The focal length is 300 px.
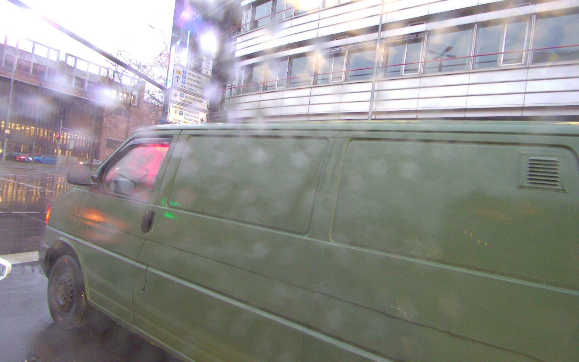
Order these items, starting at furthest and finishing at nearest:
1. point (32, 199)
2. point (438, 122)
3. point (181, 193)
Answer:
point (32, 199) → point (181, 193) → point (438, 122)

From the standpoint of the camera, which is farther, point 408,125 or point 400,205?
point 408,125

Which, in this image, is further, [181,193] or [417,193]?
[181,193]

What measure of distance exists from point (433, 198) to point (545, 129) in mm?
500

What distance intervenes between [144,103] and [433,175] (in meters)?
16.2

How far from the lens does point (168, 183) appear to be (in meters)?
2.06

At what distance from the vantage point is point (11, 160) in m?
32.6

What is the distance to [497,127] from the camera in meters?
1.22

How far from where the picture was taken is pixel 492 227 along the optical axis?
3.49 ft

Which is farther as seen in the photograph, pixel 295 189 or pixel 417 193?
pixel 295 189

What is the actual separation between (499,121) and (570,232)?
508mm

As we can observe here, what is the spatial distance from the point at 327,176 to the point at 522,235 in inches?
33.2

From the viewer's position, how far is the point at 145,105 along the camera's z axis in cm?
1494

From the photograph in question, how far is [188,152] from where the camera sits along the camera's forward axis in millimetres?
2105

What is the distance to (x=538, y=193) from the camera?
1031mm

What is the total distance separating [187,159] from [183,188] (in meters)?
0.21

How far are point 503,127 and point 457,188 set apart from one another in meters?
0.33

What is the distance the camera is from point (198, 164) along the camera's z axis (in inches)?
80.1

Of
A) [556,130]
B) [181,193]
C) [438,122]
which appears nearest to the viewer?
[556,130]

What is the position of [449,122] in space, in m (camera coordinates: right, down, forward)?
(0.74, -0.30, 1.38)

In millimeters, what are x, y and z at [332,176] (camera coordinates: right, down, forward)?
(217, -64, 1543)

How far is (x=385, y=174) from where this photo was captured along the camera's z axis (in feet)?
4.14

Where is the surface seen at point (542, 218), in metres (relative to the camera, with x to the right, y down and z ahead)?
(0.95, 0.11, 1.12)
